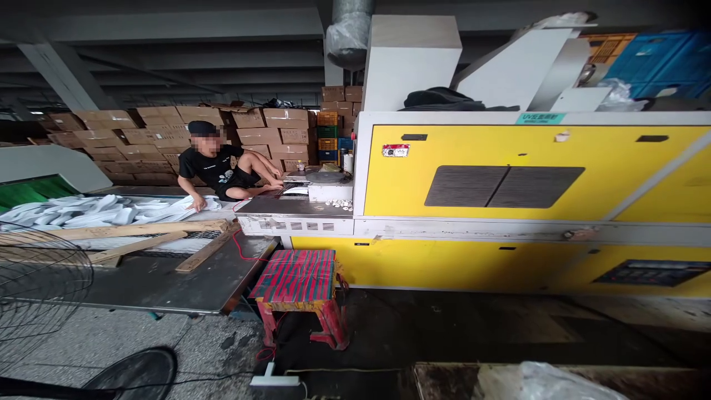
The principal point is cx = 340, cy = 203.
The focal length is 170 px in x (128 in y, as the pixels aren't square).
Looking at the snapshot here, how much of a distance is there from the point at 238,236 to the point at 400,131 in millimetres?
1127

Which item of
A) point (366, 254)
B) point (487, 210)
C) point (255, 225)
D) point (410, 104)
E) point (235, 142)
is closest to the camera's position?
point (410, 104)

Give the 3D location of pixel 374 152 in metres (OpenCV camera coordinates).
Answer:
(0.131, -0.265, 0.684)

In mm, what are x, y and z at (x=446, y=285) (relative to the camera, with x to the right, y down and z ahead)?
(764, 786, 1267)

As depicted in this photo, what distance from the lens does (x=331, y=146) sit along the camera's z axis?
11.686 feet

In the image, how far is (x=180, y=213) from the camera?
1.283 m

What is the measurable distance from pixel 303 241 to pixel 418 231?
64.7cm

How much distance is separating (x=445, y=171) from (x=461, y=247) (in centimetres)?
63.5

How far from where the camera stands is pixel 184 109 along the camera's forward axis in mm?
2455

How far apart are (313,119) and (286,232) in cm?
307.3

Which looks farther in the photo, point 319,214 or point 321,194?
point 321,194

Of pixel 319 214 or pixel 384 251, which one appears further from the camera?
pixel 384 251

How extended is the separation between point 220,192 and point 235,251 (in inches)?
37.44

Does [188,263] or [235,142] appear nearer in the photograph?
[188,263]

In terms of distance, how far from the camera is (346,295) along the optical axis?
132.7 centimetres

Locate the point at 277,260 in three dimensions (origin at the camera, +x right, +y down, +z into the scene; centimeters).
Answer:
(-32.0, 37.6, 88.4)

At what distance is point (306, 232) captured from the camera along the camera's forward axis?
0.969 metres

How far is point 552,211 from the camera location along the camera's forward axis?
78.7 centimetres

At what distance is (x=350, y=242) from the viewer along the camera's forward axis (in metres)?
1.003

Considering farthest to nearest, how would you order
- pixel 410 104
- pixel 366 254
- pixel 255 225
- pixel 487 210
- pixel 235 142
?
pixel 235 142
pixel 366 254
pixel 255 225
pixel 487 210
pixel 410 104

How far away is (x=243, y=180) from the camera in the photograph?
167.1 centimetres

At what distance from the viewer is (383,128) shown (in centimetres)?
61.4

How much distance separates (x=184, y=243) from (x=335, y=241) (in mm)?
869
